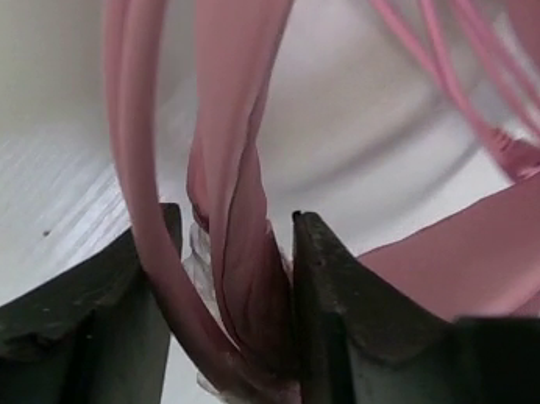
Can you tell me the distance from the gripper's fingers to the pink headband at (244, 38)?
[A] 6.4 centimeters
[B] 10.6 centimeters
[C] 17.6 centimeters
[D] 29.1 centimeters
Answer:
A
